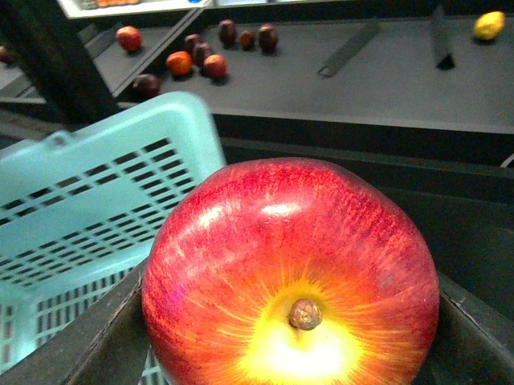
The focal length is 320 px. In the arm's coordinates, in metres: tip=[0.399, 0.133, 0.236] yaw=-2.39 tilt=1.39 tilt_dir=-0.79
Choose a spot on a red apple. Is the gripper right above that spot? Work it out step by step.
Red apple: pixel (289, 273)
Where the gripper would land: (282, 267)
Offset right in the picture ~ 0.004 m
Offset up in the picture ~ -0.023 m
Picture right, in the arm's axes = (cos(yaw), sin(yaw)) = (cos(-2.39), sin(-2.39)) = (-0.731, -0.683)
Picture up, in the arm's axes = (-sin(yaw), cos(yaw)) = (0.683, -0.731)
Move = offset right * picture right + offset up * picture up = 0.004 * (-0.731, -0.683) + (-0.023) * (0.683, -0.731) = (-0.019, 0.014) m
Goal = tip + move = (0.399, 0.133) + (-0.019, 0.014) = (0.380, 0.147) m
Length of the move = sqrt((-0.019)**2 + 0.014**2) = 0.024 m
Lined up (within 0.02 m)? 0.024 >= 0.02, so no
